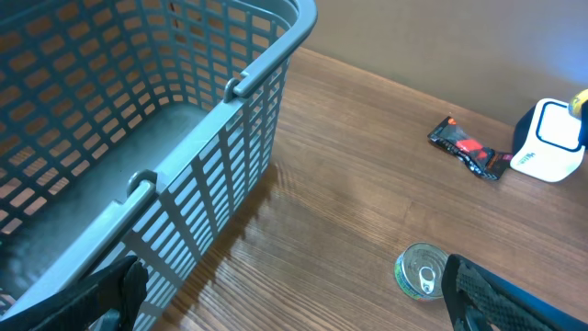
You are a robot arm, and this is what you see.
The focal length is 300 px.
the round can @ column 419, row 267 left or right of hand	Right.
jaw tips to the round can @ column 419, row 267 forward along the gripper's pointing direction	23.3 cm.
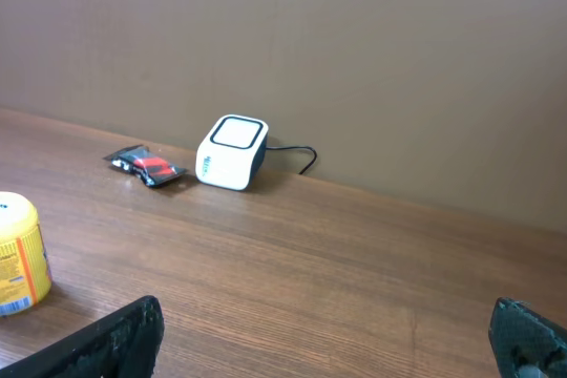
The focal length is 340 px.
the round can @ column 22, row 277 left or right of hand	Left.
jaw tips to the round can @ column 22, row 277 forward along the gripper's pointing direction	14.8 cm.
